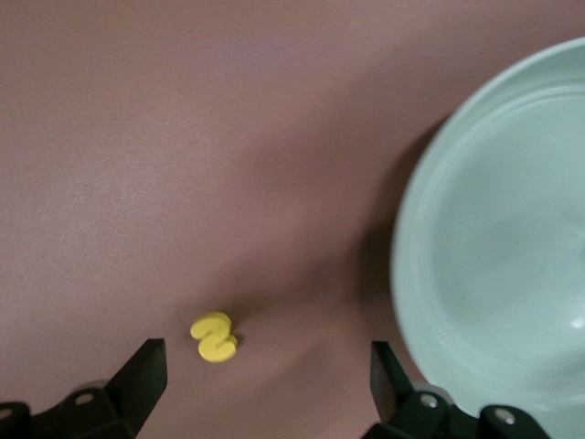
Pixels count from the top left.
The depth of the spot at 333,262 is 18.7 centimetres.
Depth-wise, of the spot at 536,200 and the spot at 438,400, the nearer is the spot at 438,400.
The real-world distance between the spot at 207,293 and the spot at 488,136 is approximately 16.4 centimetres.
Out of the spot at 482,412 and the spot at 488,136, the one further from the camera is the spot at 488,136.
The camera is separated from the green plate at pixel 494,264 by 18.7 centimetres.
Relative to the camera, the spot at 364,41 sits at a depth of 17.0 centimetres.
